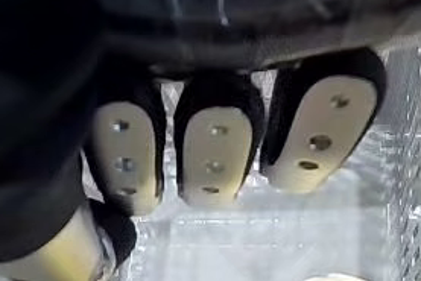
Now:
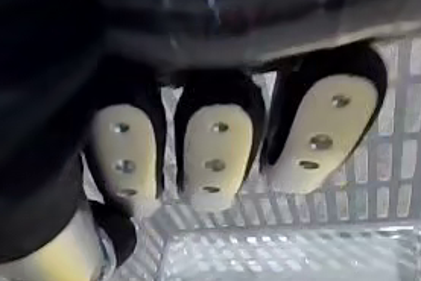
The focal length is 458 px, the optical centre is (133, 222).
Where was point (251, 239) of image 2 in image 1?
hidden
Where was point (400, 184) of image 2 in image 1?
hidden
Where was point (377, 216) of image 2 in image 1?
hidden
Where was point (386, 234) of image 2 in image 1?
hidden
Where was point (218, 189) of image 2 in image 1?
on the gripper
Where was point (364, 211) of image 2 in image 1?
hidden
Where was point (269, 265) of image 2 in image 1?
hidden
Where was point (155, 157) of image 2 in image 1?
on the gripper
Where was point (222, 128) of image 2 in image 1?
on the gripper
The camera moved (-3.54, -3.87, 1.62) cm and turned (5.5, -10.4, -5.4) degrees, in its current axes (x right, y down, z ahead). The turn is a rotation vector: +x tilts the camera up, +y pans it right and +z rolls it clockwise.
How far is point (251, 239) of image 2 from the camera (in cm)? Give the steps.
Match in image 1: hidden, so can't triangulate
Estimated depth ≈ 39.0 cm
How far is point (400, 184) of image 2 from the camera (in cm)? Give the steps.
Match in image 1: hidden, so can't triangulate
Estimated depth ≈ 31.3 cm
